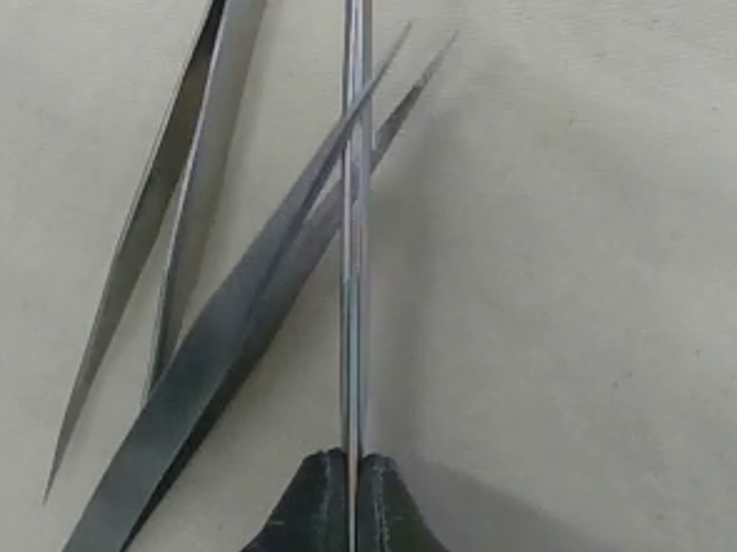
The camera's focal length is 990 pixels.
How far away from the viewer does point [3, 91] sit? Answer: About 16.9 cm
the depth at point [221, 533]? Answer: About 16.9 cm
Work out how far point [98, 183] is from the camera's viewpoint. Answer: About 16.7 cm
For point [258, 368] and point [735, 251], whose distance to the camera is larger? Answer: Point [258, 368]
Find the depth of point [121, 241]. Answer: About 16.7 cm
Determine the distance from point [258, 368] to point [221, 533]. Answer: About 3.1 cm
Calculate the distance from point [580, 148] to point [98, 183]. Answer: About 7.9 cm
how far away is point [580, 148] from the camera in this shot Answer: About 14.5 cm
